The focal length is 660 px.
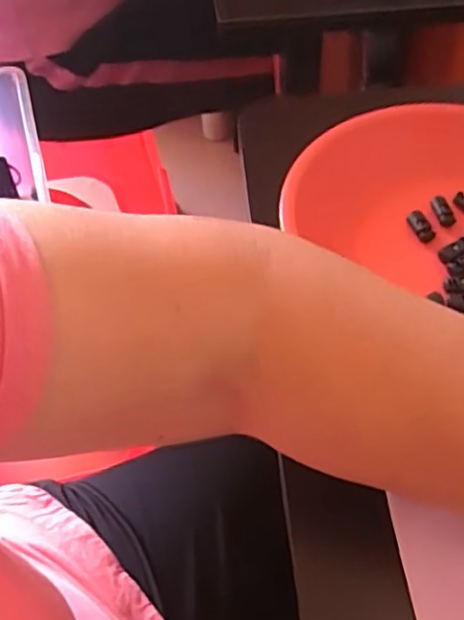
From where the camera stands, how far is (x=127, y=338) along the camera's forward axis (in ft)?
0.702

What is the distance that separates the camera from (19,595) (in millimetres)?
214

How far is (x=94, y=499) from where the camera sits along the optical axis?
1.636 ft

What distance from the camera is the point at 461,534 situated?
10.58 inches

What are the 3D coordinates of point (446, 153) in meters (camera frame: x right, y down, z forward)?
(0.140, -0.098, 0.435)

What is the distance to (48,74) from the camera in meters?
0.843

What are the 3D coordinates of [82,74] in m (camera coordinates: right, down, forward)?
(-0.179, -0.279, 0.856)

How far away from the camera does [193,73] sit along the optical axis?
3.050 ft

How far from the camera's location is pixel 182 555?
0.474 m

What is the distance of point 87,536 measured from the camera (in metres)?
0.461

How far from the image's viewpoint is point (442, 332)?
0.241 metres
